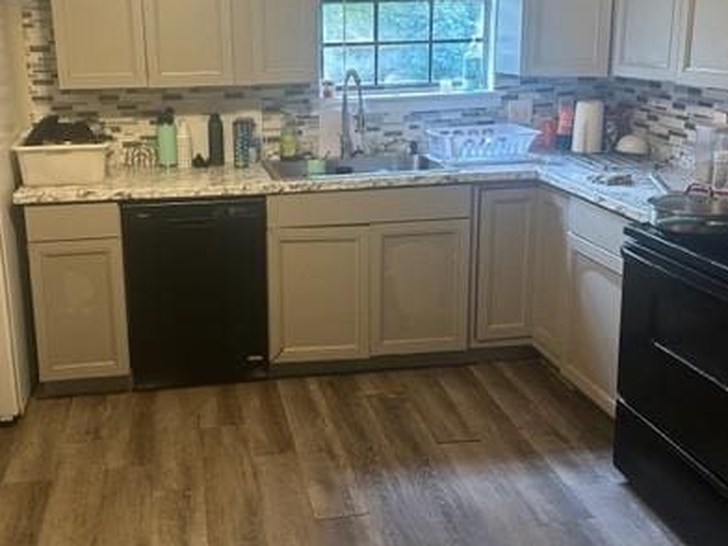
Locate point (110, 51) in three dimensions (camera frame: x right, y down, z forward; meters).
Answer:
(-1.07, -0.94, 3.39)

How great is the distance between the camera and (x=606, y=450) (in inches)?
123

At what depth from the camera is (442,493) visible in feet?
9.30

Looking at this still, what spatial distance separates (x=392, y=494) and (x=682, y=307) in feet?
3.56

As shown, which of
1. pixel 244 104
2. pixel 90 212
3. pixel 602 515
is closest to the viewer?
pixel 602 515

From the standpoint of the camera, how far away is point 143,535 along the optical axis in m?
2.57

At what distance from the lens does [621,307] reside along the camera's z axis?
9.66 feet

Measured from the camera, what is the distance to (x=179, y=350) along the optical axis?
11.4 ft

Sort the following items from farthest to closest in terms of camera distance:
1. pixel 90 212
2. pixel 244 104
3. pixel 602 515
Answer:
pixel 244 104
pixel 90 212
pixel 602 515

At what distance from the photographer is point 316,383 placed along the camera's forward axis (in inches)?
143

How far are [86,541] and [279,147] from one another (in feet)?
6.66

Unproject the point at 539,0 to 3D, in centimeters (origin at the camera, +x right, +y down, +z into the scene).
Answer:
(77, -121, 371)

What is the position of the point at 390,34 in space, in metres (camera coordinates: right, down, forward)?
(0.13, -1.17, 4.03)

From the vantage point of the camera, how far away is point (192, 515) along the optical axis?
8.79ft

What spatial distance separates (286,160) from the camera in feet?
12.7

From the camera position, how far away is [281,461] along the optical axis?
3.00 m

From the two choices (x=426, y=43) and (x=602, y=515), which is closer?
(x=602, y=515)

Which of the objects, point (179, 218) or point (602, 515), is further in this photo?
point (179, 218)

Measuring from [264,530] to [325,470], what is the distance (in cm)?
40

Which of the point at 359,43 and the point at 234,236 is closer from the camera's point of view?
the point at 234,236

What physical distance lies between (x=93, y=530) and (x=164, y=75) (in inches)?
73.9

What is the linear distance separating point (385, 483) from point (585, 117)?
6.50 ft

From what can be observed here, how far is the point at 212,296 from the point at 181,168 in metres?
0.67
